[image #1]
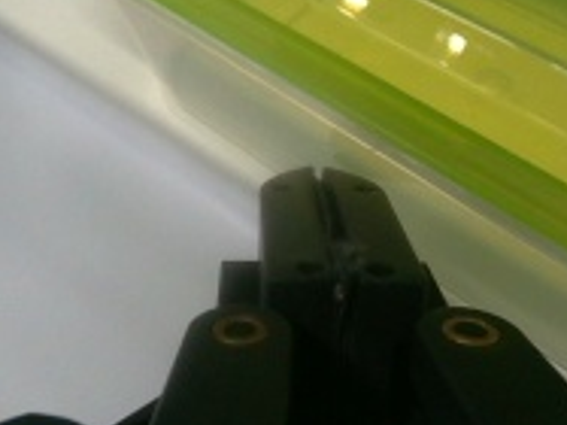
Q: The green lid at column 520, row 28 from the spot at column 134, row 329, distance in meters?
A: 0.117
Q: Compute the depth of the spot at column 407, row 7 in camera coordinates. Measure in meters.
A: 0.168
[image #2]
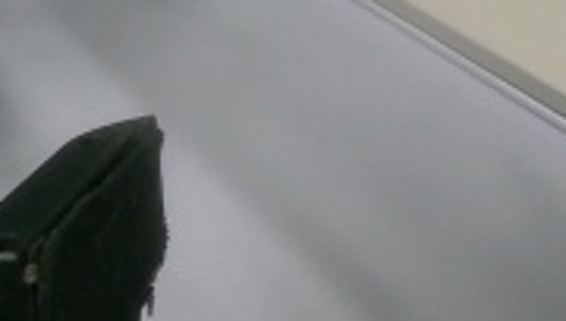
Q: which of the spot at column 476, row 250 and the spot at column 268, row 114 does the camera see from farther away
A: spot at column 268, row 114
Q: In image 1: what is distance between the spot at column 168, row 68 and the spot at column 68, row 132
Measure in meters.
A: 0.036
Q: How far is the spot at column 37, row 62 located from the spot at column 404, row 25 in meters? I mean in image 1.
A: 0.092
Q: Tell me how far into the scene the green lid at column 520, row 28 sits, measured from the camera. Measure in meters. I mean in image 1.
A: 0.165
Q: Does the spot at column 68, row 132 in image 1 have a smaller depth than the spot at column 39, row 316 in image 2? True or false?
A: false
